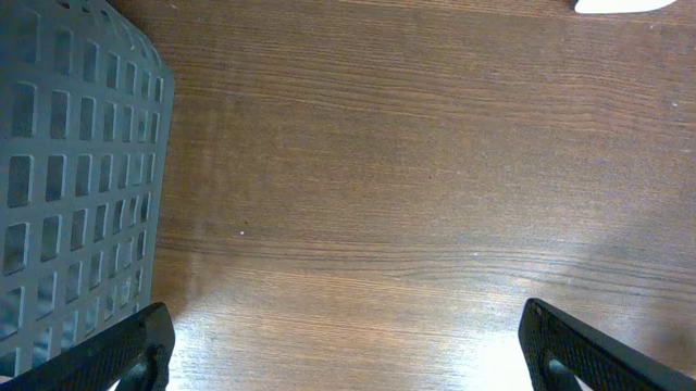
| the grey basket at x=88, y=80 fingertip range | 23.6 centimetres |
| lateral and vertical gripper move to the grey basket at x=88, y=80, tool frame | left 16.7 centimetres, then up 4.0 centimetres |
